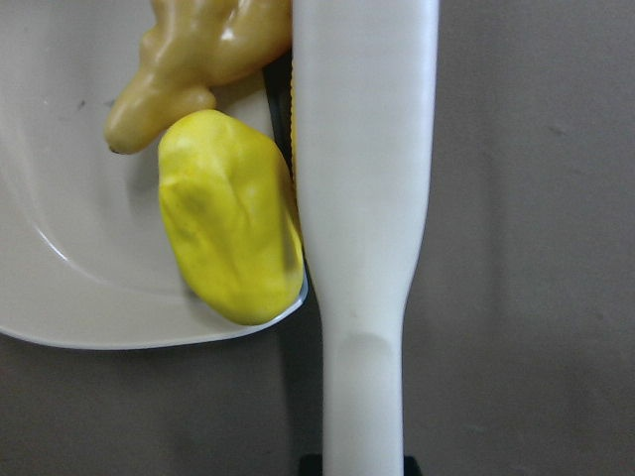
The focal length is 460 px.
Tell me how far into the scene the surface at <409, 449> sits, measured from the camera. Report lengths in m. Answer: 0.252 metres
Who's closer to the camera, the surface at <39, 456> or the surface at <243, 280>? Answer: the surface at <243, 280>
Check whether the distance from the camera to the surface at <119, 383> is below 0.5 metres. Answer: yes
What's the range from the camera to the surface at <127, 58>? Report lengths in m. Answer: 0.233 metres
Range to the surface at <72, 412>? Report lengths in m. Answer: 0.278 metres
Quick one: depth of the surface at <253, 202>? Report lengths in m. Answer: 0.172 metres
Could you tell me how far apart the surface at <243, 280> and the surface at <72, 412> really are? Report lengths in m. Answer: 0.180 metres
